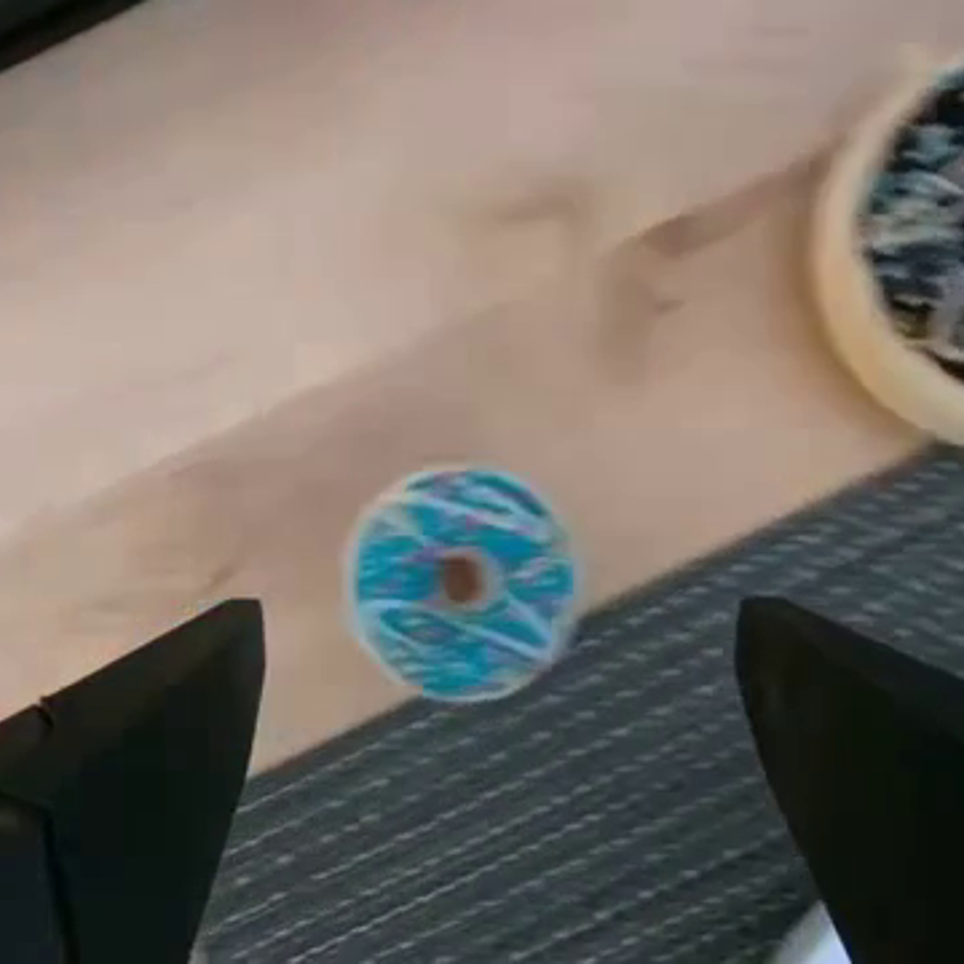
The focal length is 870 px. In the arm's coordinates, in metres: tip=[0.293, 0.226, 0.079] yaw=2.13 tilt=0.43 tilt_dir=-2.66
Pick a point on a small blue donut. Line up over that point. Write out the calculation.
Small blue donut: pixel (464, 582)
Spot straight below the gripper: (469, 611)
Error right in the image ≈ -0.001 m
Error up in the image ≈ 0.006 m
Image right, in the arm's axes = (cos(yaw), sin(yaw)) = (cos(2.13), sin(2.13)) = (-0.531, 0.848)
Image up, in the arm's axes = (-sin(yaw), cos(yaw)) = (-0.848, -0.531)
Move = error right × image right + error up × image up = -0.001 × (-0.531, 0.848) + 0.006 × (-0.848, -0.531) = (-0.005, -0.004) m
Target = tip + move = (0.293, 0.226) + (-0.005, -0.004) = (0.288, 0.222) m
Length of the move = √((-0.005)² + (-0.004)²) = 0.006 m
Lined up already (within 0.02 m)? 0.006 < 0.02, so yes
